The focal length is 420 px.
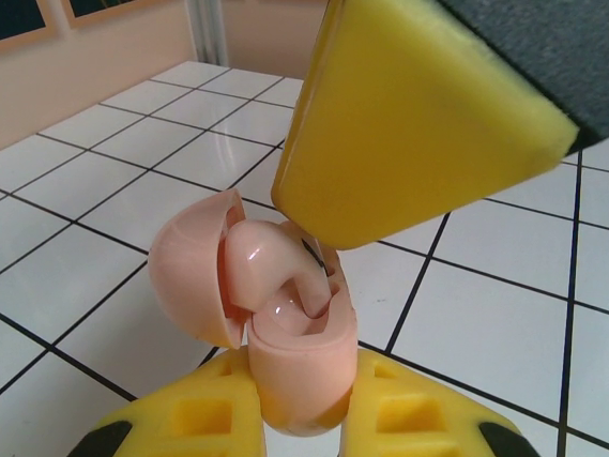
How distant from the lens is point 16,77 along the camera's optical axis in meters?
0.485

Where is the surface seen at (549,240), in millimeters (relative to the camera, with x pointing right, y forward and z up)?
(200, 350, -10)

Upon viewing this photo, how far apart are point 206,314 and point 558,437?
243 mm

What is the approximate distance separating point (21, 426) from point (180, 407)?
0.238 m

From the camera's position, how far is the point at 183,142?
0.494 meters

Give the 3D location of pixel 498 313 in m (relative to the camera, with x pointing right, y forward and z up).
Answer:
(0.133, 0.295, -0.058)

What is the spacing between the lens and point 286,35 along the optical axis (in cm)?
67.7

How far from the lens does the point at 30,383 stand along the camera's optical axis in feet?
0.849

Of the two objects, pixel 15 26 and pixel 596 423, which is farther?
pixel 15 26

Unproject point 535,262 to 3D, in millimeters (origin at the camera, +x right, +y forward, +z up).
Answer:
(179, 331, -26)

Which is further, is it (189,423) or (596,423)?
(596,423)

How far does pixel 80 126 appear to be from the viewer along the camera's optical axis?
1.748 feet

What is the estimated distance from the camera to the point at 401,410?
0.071m

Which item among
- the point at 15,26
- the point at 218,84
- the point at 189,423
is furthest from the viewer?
the point at 218,84

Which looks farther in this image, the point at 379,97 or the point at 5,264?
the point at 5,264

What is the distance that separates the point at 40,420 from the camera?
0.241 metres

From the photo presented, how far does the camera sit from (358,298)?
0.308 m

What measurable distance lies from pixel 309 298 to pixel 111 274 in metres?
0.298

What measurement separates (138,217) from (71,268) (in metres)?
0.074

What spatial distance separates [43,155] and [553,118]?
21.58 inches

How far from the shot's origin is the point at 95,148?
0.490m

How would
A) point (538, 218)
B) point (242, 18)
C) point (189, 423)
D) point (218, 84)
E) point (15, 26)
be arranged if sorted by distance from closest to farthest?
point (189, 423) → point (538, 218) → point (15, 26) → point (218, 84) → point (242, 18)

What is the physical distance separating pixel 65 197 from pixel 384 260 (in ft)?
1.037
